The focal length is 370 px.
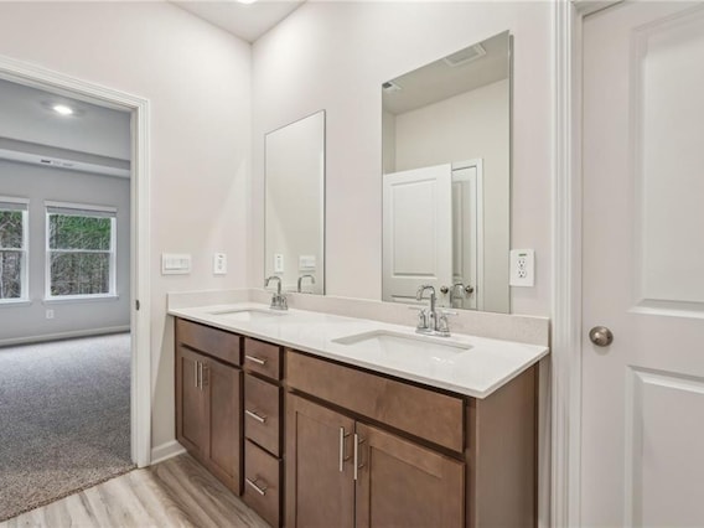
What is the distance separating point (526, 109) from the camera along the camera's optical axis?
1.38 meters

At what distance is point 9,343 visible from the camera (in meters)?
5.07

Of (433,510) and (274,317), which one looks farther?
(274,317)

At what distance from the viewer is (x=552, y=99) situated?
1.31m

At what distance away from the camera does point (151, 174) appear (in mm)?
2163

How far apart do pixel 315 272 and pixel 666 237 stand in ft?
5.26

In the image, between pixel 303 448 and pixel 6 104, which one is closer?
pixel 303 448

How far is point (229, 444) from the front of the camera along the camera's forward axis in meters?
1.76

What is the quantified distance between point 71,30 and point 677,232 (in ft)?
9.11

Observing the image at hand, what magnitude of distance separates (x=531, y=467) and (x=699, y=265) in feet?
2.80

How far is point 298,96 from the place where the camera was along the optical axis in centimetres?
230

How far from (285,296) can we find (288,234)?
0.40 meters

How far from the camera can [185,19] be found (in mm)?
2320

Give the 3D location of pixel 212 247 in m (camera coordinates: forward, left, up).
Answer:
(2.45, 0.92, 0.11)

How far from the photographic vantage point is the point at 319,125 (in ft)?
7.08

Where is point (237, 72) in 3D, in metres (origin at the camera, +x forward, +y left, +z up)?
(2.59, 0.80, 1.34)

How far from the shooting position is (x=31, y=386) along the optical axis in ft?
11.3

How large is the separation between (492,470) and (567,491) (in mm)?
494

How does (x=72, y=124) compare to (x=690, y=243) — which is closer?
(x=690, y=243)

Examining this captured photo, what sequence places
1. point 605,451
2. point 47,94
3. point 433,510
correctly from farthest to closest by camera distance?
point 47,94 > point 605,451 > point 433,510

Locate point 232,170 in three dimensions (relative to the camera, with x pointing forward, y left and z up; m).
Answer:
(2.56, 0.82, 0.65)

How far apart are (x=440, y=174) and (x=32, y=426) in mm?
3166

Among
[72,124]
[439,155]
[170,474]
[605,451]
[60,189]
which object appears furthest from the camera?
[60,189]
